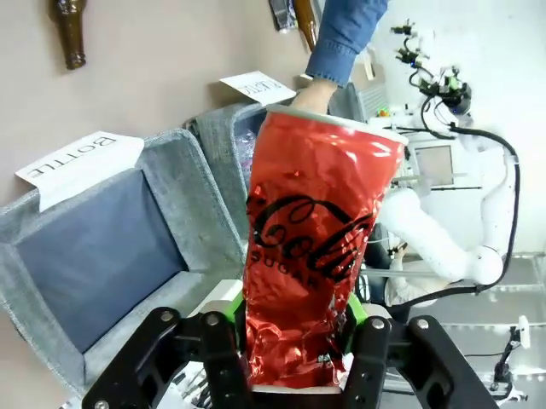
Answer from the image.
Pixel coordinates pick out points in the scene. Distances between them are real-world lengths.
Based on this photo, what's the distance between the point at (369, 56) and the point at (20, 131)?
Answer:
234.3 cm
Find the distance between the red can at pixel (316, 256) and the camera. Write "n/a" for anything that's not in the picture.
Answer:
10.5 cm
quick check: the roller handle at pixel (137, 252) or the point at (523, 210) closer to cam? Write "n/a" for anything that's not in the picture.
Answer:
n/a
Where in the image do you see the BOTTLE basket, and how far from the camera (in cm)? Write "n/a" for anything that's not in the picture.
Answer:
(188, 196), 43.2 cm
